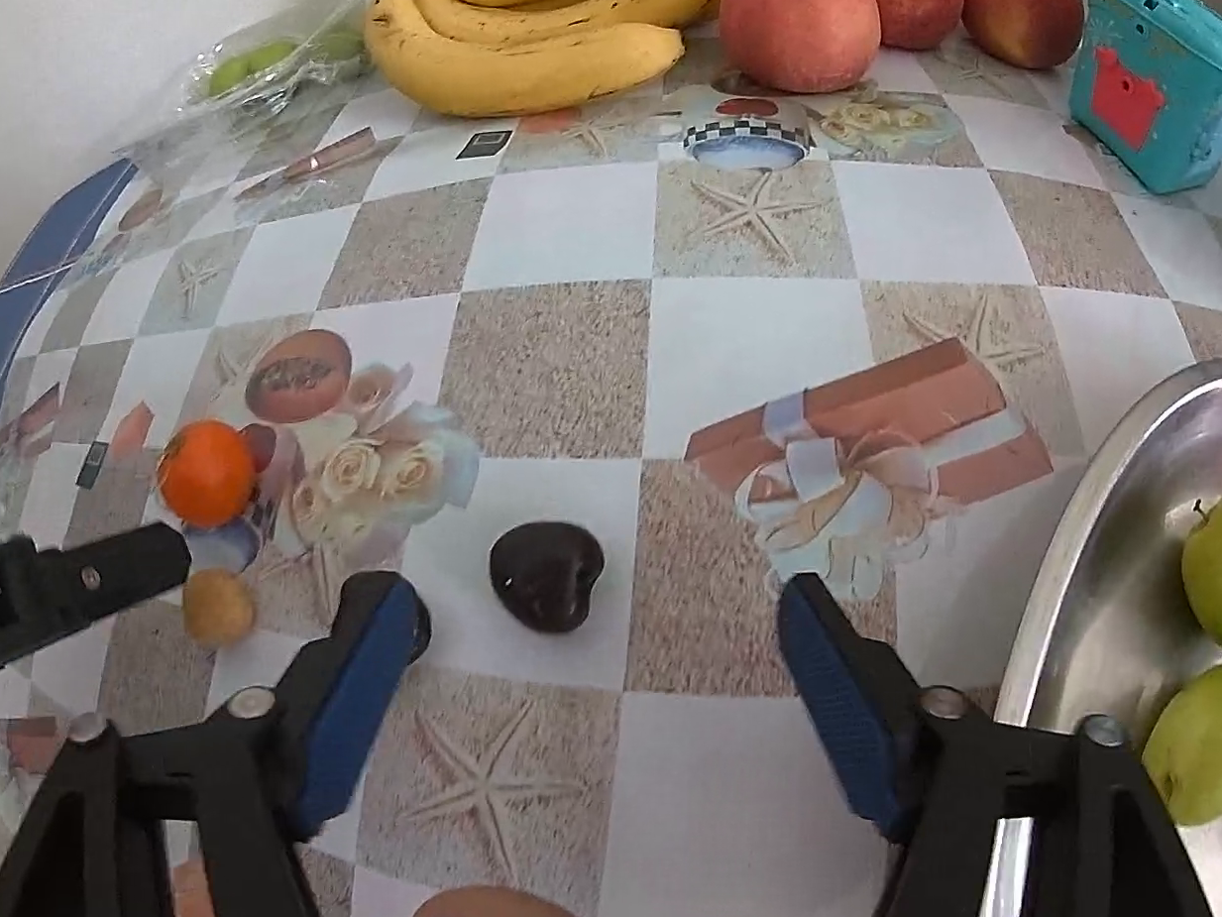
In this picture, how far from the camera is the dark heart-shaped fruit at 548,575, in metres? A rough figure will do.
Around 0.13 metres.

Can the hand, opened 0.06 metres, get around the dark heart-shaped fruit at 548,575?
yep

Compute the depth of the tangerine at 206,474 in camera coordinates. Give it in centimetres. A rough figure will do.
I'd say 17 centimetres.

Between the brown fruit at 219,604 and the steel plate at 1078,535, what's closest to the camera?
The steel plate, it seems.

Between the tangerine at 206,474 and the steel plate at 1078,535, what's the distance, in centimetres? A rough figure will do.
approx 24 centimetres

